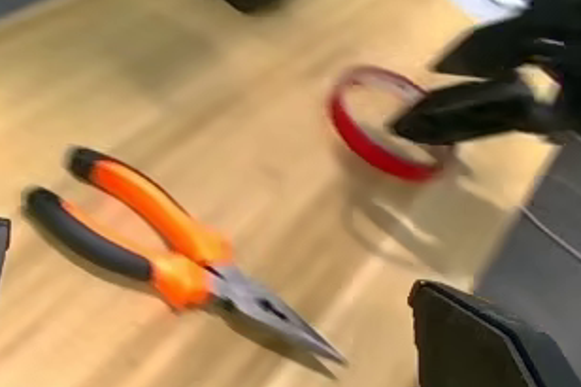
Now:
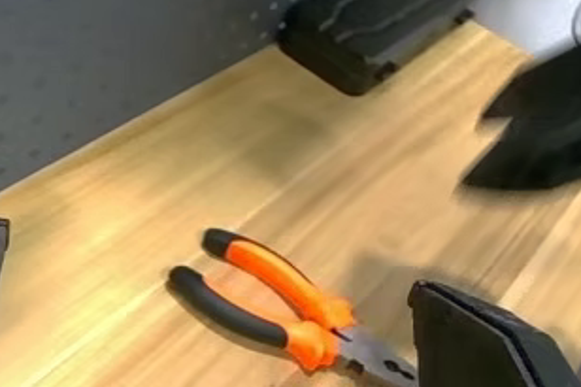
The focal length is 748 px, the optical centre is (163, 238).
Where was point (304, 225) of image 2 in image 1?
[182, 150]
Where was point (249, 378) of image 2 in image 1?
[109, 314]
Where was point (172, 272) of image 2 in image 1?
[30, 196]
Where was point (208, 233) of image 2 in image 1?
[73, 152]
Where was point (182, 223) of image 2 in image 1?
[42, 139]
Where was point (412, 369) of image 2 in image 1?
[286, 309]
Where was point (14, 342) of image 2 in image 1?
out of view
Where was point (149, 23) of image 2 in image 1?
out of view
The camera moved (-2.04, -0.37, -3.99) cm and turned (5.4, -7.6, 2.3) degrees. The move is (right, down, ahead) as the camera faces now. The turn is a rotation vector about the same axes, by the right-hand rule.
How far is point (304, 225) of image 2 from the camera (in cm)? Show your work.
In image 1: (182, 150)
Lens distortion: small
Corrected for the turn = (182, 150) rotated by (-5.4, 7.6, -2.3) degrees = (280, 218)
Shift in x = 280 - 304 = -24 px
Pixels from centre = 280 - 163 = 117 px
Depth = (focal length × move right - pixels from centre × move ahead) / shift = (748 × (-2.04) - 117 × (-3.99)) / (-24) = (-1525.92 - (-466.83)) / (-24) = -1059.09 / (-24) = 44.1 cm
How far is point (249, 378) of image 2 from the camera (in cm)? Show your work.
In image 1: (109, 314)
Lens distortion: small
Corrected for the turn = (109, 314) rotated by (-5.4, 7.6, -2.3) degrees = (213, 386)
Shift in x = 213 - 249 = -36 px
Pixels from centre = 213 - 163 = 50 px
Depth = (focal length × move right - pixels from centre × move ahead) / shift = (748 × (-2.04) - 50 × (-3.99)) / (-36) = (-1525.92 - (-199.5)) / (-36) = -1326.42 / (-36) = 36.8 cm
